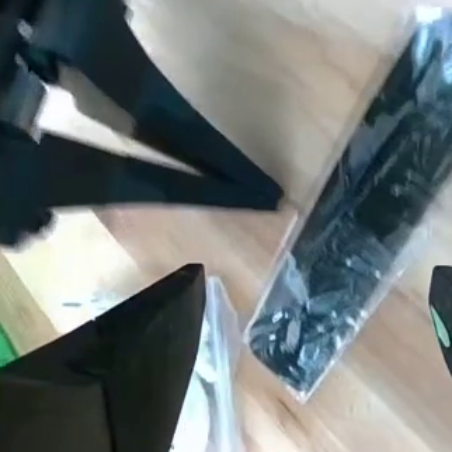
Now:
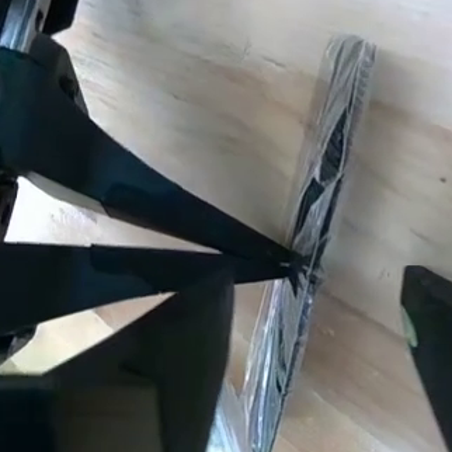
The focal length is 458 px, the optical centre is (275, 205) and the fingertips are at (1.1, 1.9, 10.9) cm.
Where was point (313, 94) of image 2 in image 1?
[373, 63]
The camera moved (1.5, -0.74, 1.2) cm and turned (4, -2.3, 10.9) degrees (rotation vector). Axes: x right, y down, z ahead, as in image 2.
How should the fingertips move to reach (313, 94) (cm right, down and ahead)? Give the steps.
Same point in image 1: (373, 63)
Lens distortion: small
Without the rotation = (373, 63) rotated by (-4, 2.3, -10.9) degrees = (365, 79)
Disparity in x = 365 - 313 = 52 px
Pixels from centre = 365 - 275 = 90 px
Depth = (focal length * move right - pixels from centre * move ahead) / disparity = (458 * 1.5 - 90 * 1.2) / 52 = (687 - 108) / 52 = 579 / 52 = 11.1 cm
Right of the camera = (x - centre x) * depth / focal length = (313 - 275) * 11.1 / 458 = 0.9 cm
Down from the camera = (y - centre y) * depth / focal length = (94 - 205) * 11.1 / 458 = -2.7 cm
Offset = (right, down, depth) - fingertips = (0.9, -2.7, 11.1) - (1.1, 1.9, 10.9) = (-0.2, -4.6, 0.2) cm
Is that point where the fingertips would close? no
